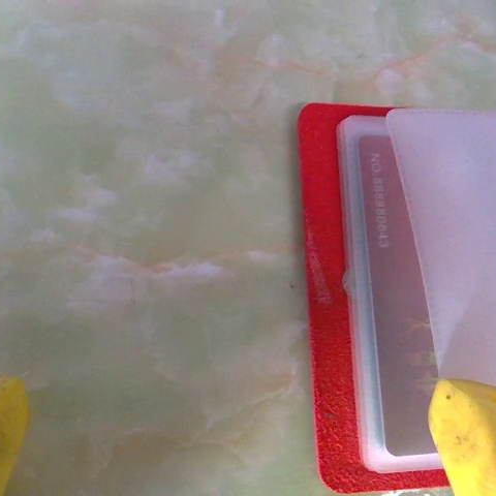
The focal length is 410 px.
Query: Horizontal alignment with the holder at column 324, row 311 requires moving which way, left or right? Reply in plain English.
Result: Aligning the TCP with the holder at column 324, row 311 requires a shift to the right.
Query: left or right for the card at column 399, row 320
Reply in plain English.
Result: Relative to my fingers, the card at column 399, row 320 is on my right.
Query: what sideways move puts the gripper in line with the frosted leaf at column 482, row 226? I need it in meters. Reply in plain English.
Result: The lateral move that lines the hand up with the frosted leaf at column 482, row 226 is 0.066 meters to the right.
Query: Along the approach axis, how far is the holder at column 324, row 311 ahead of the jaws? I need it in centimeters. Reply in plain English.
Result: The approach-axis offset between the TCP and the holder at column 324, row 311 is 2.1 centimeters.
